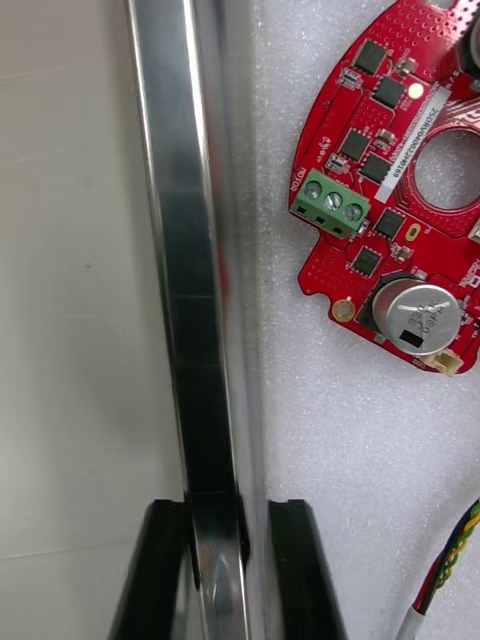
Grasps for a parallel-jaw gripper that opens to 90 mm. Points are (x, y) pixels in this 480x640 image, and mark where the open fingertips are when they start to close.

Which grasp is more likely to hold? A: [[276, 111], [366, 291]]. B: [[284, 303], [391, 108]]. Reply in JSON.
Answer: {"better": "B", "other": "blocked"}

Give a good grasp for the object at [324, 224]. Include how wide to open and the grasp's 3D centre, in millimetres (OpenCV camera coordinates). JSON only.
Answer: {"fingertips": [[292, 268], [361, 139]], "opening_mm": 33, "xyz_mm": [22, -27, 94]}

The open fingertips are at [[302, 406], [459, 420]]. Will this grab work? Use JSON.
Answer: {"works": false, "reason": "misses"}

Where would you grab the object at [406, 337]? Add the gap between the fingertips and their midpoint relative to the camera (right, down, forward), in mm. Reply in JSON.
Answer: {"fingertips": [[358, 370], [447, 240]], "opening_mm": 38, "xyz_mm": [42, -3, 97]}

